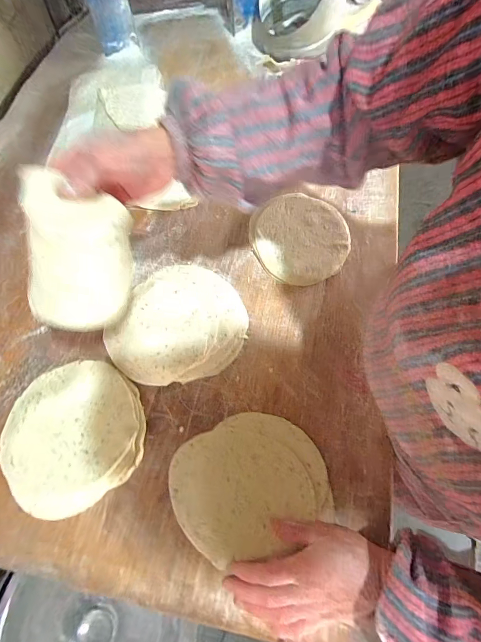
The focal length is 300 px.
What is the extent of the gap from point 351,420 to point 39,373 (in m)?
0.421

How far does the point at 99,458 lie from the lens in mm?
365

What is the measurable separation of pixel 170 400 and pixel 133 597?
0.671 ft

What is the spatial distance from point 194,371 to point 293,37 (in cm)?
74.0

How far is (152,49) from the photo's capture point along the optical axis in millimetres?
727

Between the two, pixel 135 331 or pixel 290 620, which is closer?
pixel 290 620

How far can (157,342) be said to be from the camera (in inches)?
16.22

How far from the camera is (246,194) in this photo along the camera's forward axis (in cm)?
35.1

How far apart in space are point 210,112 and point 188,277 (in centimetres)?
23.5

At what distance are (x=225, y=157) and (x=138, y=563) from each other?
0.431m

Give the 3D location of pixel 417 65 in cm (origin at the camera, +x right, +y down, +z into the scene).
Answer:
(11.7, -16.9, 20.1)

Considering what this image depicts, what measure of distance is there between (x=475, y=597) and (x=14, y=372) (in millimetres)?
549

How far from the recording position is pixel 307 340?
0.434 metres

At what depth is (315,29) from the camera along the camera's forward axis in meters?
0.638

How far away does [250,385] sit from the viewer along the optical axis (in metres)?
0.409

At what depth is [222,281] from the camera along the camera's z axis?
1.537 feet

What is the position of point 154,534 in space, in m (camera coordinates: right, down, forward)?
(-0.096, 0.239, 0.341)

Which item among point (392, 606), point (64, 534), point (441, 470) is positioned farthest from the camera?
point (64, 534)

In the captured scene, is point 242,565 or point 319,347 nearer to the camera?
point 242,565

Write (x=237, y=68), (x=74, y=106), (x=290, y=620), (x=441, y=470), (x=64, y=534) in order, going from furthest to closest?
1. (x=237, y=68)
2. (x=74, y=106)
3. (x=64, y=534)
4. (x=290, y=620)
5. (x=441, y=470)

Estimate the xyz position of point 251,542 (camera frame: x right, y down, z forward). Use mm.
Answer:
(12, 243, 333)

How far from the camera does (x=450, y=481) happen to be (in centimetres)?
22.1

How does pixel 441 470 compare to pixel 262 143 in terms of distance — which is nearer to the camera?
pixel 441 470
